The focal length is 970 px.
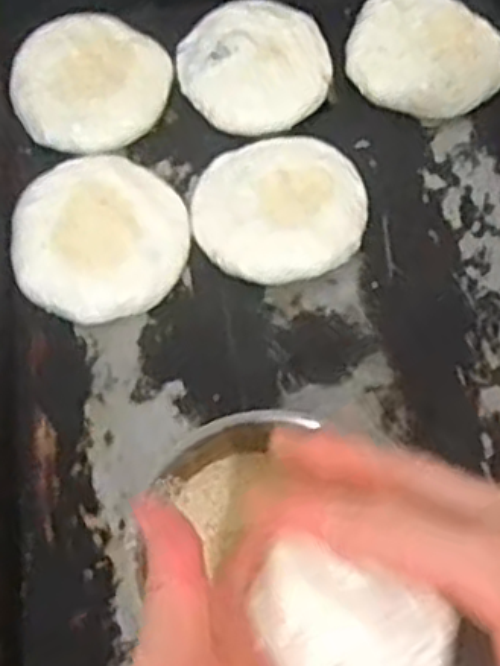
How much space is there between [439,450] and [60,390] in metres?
0.23

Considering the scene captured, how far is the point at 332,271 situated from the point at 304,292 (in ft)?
0.07

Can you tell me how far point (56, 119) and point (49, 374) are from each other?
7.30 inches

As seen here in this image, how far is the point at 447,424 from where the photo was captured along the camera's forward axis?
0.57 metres

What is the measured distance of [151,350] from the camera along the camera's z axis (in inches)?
23.37

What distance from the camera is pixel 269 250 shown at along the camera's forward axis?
607 millimetres

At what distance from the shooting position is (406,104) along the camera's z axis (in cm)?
67.6

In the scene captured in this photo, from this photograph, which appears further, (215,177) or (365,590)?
(215,177)

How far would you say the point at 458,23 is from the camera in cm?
68.5

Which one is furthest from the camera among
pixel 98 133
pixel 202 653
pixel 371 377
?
pixel 98 133

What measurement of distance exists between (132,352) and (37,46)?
242mm

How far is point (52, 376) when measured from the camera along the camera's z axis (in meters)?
0.58

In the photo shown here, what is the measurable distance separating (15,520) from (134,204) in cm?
20.7

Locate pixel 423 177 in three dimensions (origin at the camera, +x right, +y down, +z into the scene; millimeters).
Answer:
(118, -106, 655)

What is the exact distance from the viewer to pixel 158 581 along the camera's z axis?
0.32 m

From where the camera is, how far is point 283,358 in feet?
1.94

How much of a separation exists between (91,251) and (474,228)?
0.25 metres

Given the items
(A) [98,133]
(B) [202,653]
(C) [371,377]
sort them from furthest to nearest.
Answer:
(A) [98,133] > (C) [371,377] > (B) [202,653]

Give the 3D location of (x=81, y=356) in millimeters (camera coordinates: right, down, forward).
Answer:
(-102, 14, 589)

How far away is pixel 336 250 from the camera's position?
0.61 metres

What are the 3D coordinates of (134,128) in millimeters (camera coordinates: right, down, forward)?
(-79, -139, 656)

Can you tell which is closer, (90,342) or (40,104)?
(90,342)

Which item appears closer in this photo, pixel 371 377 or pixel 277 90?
pixel 371 377
